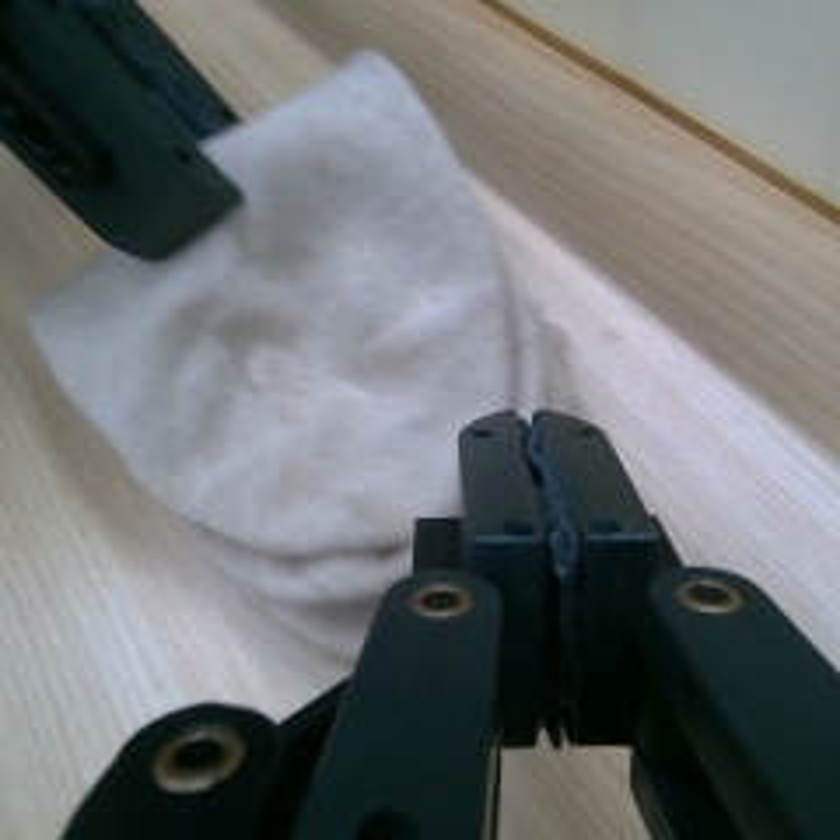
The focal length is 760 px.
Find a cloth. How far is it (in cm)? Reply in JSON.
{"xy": [278, 362], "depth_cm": 13.8}
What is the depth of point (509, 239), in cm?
17.3
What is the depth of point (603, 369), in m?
0.151
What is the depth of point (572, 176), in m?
0.178
